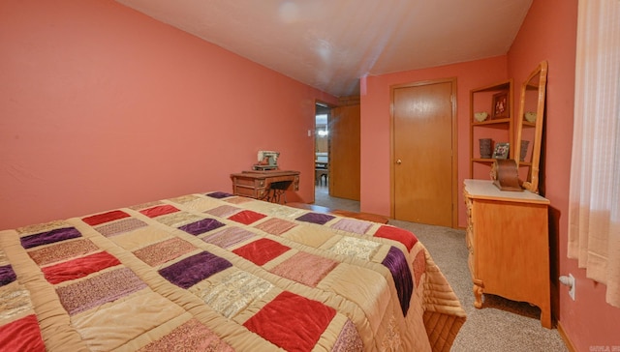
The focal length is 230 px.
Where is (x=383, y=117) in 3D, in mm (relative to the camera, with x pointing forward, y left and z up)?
(3727, -1164, 933)

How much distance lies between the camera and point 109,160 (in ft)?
6.42

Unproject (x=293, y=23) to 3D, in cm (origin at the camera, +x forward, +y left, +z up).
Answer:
(230, 17, 150)

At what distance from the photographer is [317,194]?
18.8 ft

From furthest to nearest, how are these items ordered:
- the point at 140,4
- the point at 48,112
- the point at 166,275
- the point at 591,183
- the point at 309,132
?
the point at 309,132
the point at 140,4
the point at 48,112
the point at 591,183
the point at 166,275

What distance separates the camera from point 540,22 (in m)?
1.78

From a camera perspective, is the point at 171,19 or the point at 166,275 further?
the point at 171,19

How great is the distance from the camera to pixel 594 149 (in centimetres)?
91

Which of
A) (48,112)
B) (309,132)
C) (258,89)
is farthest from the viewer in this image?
(309,132)

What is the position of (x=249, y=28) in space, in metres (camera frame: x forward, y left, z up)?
(2.38, 0.61, 1.50)

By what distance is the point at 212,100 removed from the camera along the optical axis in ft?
8.84

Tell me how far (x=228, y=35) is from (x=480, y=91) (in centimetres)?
317

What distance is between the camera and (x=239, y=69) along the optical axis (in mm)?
3010

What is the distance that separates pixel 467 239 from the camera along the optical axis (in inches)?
86.9

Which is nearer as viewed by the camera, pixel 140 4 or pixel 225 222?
pixel 225 222

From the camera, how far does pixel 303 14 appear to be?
84.7 inches

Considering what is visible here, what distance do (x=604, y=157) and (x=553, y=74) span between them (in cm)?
102

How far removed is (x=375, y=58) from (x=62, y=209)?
3.52 m

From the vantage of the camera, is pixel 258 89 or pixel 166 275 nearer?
pixel 166 275

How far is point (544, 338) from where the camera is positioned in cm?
135

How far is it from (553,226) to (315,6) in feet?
7.95

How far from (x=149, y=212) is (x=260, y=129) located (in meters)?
2.04

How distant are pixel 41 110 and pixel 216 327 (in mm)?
2134
